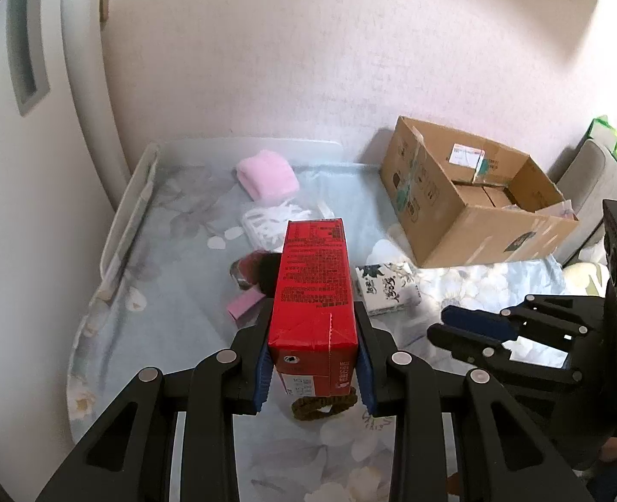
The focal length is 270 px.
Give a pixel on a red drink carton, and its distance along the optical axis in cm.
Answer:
(313, 296), 10.2 cm

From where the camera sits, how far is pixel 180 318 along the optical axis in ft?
0.611

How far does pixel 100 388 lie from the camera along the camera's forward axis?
135 millimetres

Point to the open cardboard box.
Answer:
[470, 202]

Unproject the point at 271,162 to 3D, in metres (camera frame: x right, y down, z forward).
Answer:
(-0.044, -0.107, 0.303)

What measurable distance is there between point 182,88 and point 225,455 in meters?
0.375

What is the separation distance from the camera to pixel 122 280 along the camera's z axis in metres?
0.196

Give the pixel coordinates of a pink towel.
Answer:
(268, 180)

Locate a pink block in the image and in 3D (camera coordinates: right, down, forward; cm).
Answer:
(244,307), at (-5.1, 4.5, 20.2)

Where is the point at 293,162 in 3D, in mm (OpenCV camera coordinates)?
(-19, -118, 336)

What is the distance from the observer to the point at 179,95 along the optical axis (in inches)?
10.79

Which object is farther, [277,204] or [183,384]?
[277,204]

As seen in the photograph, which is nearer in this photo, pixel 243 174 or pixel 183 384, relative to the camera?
pixel 183 384

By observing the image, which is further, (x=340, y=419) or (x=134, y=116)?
(x=134, y=116)

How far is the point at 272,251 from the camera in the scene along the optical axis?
237 millimetres

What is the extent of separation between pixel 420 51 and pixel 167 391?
0.376m

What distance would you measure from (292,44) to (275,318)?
32.4cm

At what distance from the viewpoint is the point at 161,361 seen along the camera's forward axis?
0.163m

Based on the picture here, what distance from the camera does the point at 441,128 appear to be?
292 millimetres

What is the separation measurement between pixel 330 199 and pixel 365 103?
142mm

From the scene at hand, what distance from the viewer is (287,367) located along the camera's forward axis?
0.310 feet
